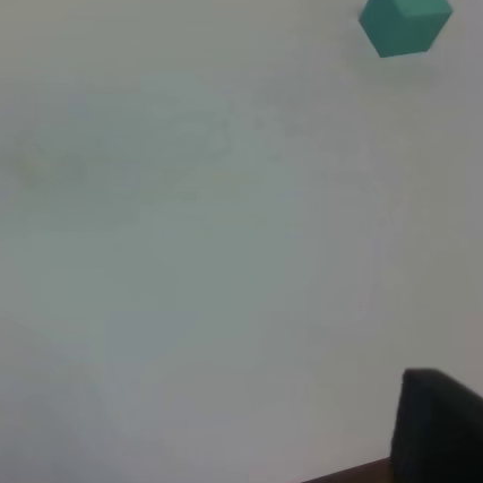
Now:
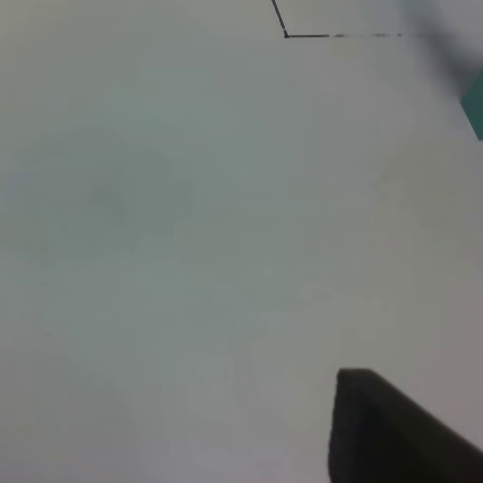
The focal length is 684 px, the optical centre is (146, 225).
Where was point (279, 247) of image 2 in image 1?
[197, 192]
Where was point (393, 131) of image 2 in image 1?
[296, 59]
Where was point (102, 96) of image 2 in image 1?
out of view
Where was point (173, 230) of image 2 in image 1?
[87, 189]
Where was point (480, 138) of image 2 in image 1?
[382, 55]
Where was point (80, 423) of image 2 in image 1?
[14, 403]
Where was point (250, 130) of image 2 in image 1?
[154, 75]
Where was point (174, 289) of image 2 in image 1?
[95, 250]
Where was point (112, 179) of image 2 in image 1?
[16, 144]
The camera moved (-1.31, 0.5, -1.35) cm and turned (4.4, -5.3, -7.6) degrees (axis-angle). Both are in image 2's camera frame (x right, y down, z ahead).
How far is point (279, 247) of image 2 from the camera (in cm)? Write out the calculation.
Same point in image 1: (197, 192)
Lens distortion: small
Without the rotation = (197, 192) rotated by (-4.4, 5.3, 7.6) degrees = (262, 256)
Disparity in x = 262 - 279 = -17 px
Pixels from centre = 262 - 146 = 116 px
Depth = (focal length * move right - pixels from centre * move ahead) / disparity = (684 * (-1.31) - 116 * (-1.35)) / (-17) = (-896.04 - (-156.6)) / (-17) = -739.44 / (-17) = 43.5 cm
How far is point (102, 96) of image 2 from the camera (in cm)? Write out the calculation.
Same point in image 1: out of view, so can't triangulate
Depth by eye ~ 48.5 cm
